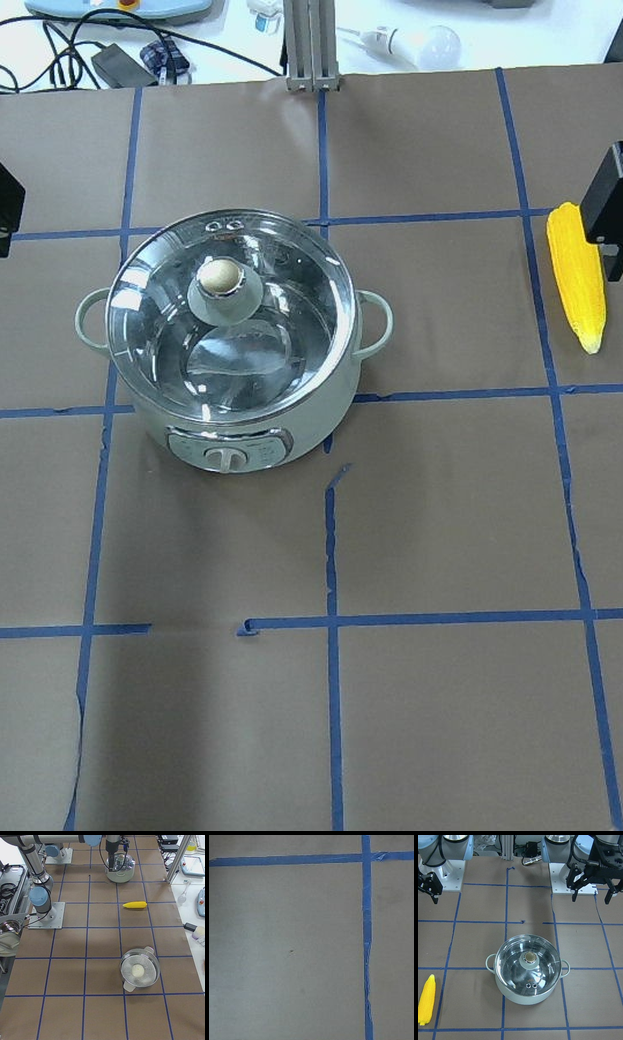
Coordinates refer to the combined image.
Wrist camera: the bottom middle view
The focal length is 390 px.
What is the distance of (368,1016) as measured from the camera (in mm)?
490

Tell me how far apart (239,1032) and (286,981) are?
9.1cm

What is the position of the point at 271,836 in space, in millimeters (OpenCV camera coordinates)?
(-46, -116, 455)

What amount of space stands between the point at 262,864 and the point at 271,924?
0.071m

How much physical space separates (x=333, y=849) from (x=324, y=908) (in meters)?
0.070

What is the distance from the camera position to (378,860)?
0.447m

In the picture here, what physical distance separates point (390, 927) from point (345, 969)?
0.076 metres

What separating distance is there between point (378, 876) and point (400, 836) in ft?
0.170

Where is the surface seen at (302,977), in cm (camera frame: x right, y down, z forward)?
(-1.0, 4.9, 48.8)

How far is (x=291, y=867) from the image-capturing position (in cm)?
46.0

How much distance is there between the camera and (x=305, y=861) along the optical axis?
0.457 meters

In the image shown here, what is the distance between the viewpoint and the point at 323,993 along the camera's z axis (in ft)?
1.607

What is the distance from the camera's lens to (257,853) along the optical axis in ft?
1.512

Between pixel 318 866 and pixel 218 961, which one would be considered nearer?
pixel 318 866

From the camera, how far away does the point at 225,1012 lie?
508 millimetres

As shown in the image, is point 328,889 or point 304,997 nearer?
point 328,889

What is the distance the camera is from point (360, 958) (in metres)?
0.475

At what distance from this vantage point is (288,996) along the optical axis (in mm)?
495

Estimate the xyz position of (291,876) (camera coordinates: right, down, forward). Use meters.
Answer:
(-0.023, -0.072, 0.462)

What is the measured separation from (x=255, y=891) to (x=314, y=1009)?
16.2cm
